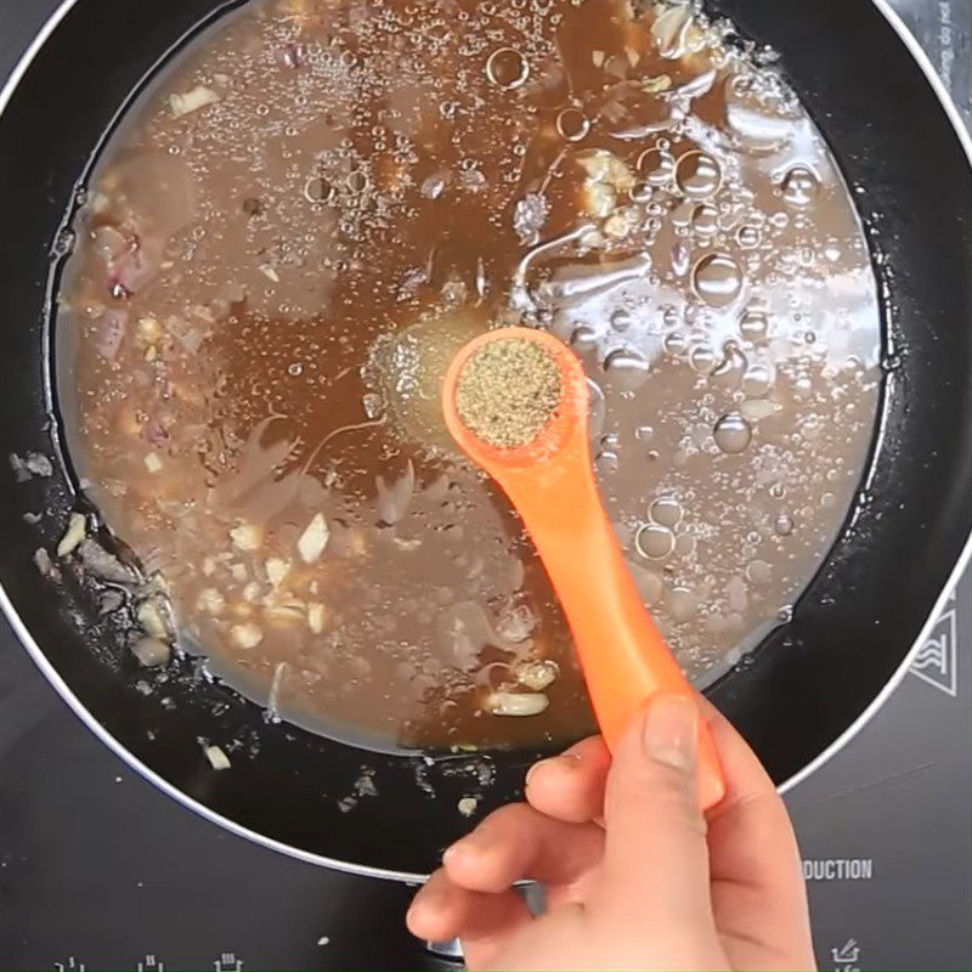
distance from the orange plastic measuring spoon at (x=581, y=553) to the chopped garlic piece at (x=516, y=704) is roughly six centimetres
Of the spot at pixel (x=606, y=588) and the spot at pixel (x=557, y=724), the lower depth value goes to the spot at pixel (x=606, y=588).
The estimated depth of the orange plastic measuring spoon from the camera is thirty-seven centimetres.
